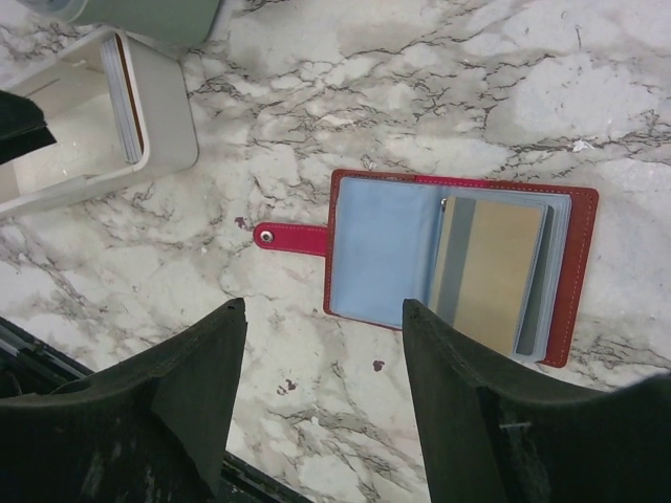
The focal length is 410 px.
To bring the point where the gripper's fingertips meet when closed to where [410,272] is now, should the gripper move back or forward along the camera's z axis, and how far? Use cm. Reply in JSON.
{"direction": "forward", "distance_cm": 11.4}

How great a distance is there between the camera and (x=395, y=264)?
0.266 meters

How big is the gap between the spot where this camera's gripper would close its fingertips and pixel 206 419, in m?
0.058

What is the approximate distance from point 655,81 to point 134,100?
30.5cm

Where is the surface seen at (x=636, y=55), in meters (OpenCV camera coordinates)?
(0.152, -0.102, 0.207)

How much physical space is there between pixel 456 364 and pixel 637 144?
0.655 feet

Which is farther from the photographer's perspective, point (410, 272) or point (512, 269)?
point (410, 272)

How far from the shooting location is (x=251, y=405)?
350 mm

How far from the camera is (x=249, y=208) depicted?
0.320m

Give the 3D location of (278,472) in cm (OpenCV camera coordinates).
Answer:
(-5.2, 18.6, 34.9)

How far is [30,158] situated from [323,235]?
34.0 cm

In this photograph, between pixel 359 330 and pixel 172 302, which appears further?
pixel 172 302

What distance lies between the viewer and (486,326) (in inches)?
9.36

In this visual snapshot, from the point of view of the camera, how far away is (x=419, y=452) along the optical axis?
0.291m

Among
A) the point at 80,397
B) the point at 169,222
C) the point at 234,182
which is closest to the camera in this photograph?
the point at 80,397

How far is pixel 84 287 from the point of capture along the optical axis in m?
0.420

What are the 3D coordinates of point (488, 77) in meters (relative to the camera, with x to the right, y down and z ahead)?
(0.087, -0.103, 0.237)

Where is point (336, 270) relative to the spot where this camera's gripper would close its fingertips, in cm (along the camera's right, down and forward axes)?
(0.4, -0.8, 13.6)

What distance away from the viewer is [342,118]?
27.7 cm

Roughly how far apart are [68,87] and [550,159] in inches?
14.55

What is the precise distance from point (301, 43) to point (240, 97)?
0.062 metres

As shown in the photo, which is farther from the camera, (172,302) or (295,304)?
(172,302)

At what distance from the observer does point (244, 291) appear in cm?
33.4

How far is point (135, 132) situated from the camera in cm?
27.9

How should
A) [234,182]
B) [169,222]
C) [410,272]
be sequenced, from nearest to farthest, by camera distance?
[410,272]
[234,182]
[169,222]

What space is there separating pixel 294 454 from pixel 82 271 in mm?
282

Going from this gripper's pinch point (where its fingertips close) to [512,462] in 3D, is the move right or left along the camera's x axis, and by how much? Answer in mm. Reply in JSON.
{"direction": "right", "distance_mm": 30}
